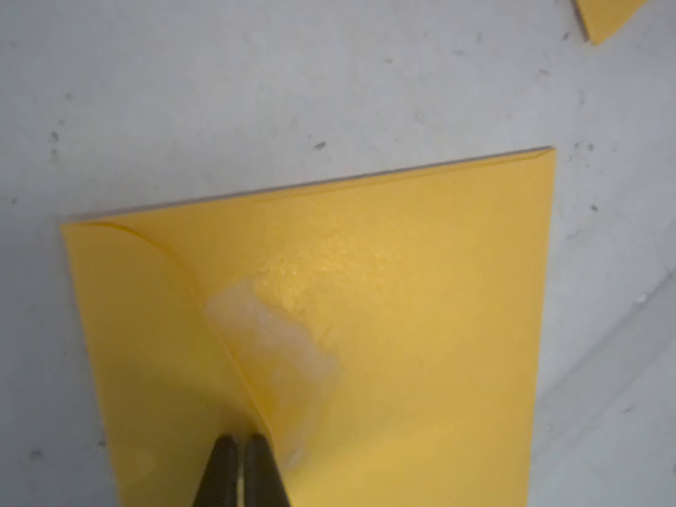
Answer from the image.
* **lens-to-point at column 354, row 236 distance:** 87 millimetres
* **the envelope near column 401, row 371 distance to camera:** 102 millimetres
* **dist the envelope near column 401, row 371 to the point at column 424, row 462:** 27 millimetres
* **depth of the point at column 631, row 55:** 100 millimetres
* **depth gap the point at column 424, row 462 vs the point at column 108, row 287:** 44 millimetres
